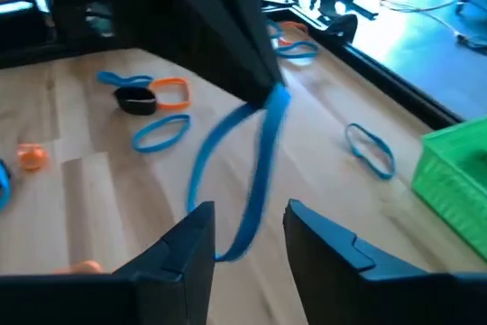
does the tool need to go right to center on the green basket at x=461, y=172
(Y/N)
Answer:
Y
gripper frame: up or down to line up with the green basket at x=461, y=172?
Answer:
To aim directly at the green basket at x=461, y=172, the end effector must shift, in its own frame, down.
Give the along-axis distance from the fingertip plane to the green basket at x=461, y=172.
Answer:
In the pointing direction, the distance still to close between the jaws and the green basket at x=461, y=172 is 114 mm.
